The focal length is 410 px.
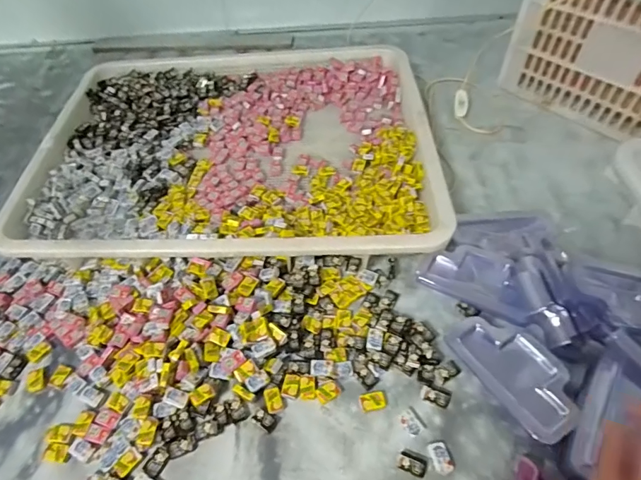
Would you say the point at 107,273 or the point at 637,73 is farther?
the point at 637,73

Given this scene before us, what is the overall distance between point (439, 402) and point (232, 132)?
0.534 meters

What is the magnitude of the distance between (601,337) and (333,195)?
0.357 m

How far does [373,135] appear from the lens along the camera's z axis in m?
0.699

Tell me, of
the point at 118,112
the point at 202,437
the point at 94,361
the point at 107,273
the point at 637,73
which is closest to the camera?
the point at 202,437

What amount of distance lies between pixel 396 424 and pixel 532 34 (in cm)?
68.9

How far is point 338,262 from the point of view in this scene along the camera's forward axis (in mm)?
573

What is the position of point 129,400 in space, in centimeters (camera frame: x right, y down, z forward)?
(-22.3, 18.8, 45.7)

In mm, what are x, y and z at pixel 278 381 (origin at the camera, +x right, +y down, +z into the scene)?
(-51, 165, 473)

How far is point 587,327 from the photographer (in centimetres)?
50.1

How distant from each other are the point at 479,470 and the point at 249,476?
23.2cm

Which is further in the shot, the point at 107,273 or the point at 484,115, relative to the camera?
the point at 484,115

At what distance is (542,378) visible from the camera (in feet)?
1.505

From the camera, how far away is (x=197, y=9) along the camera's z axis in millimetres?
1793

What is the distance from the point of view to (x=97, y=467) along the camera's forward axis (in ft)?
1.368

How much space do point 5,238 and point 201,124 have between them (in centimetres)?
36.2

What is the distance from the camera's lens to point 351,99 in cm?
78.2

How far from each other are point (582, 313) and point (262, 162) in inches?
19.08

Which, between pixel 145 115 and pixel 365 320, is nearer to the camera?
pixel 365 320

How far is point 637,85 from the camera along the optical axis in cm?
67.8

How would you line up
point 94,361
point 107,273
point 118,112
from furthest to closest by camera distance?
point 118,112
point 107,273
point 94,361

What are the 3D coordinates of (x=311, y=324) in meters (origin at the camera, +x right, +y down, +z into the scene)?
(-0.013, 0.106, 0.517)

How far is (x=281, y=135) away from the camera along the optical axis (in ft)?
2.308
